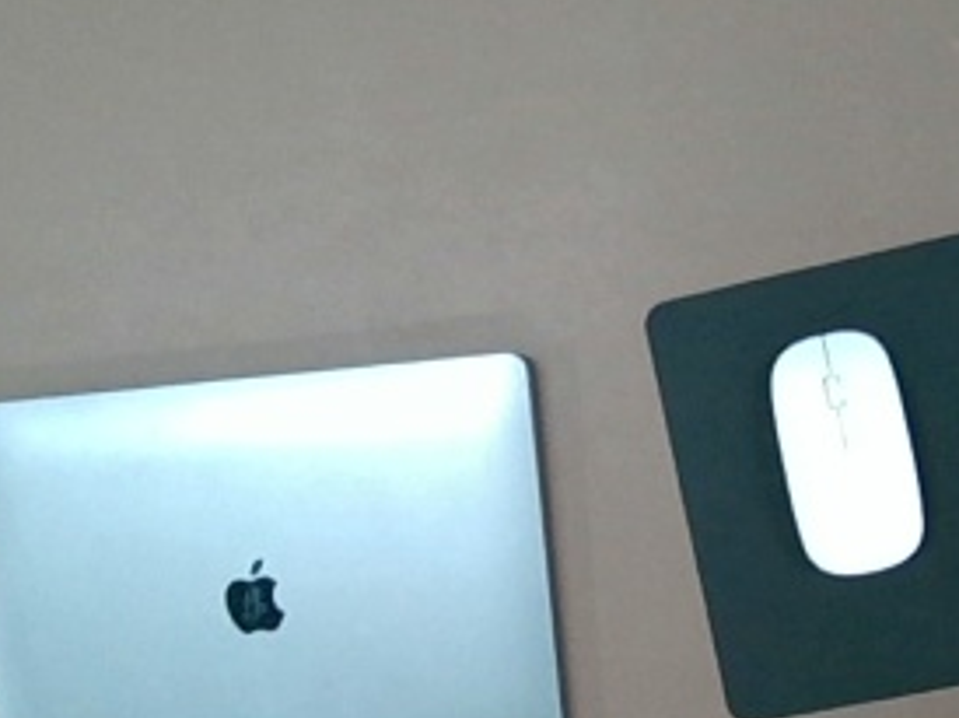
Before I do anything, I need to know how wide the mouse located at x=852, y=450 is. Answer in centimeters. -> 6.0
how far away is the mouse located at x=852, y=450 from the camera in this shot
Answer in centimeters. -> 62.0
